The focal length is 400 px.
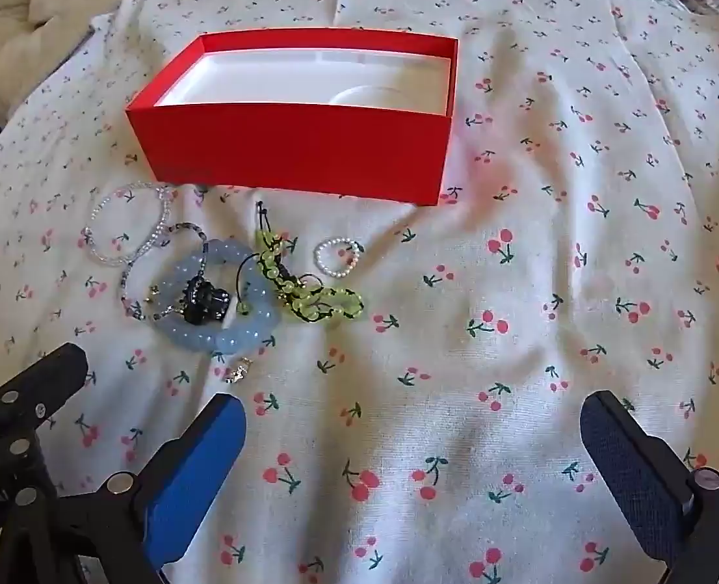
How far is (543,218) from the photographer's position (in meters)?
0.19

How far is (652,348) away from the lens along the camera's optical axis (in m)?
0.15

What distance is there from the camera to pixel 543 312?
17.2cm

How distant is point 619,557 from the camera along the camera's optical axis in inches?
4.40

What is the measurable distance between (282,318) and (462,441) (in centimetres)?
9.8

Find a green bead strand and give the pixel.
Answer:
[309,289]

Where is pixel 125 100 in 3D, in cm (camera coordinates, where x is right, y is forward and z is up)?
(-21.7, 28.6, 16.6)

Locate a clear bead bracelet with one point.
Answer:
(128, 229)

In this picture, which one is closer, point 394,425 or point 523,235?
point 394,425

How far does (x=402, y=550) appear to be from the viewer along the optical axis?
5.05 inches

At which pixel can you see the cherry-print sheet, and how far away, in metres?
[576,279], 0.177 metres

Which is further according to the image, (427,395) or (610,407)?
(427,395)

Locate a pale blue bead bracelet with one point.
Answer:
(218,305)

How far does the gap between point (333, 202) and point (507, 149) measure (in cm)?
11.1

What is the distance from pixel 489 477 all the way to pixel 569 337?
7.5 centimetres

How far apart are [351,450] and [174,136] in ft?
0.60

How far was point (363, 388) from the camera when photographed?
16.3 cm

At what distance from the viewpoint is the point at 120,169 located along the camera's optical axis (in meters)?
0.24

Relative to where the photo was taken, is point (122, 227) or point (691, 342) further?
point (122, 227)

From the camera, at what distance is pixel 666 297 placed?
0.16 metres

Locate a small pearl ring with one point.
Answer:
(339,255)

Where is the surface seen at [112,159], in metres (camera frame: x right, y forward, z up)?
(-0.190, 0.249, 0.096)
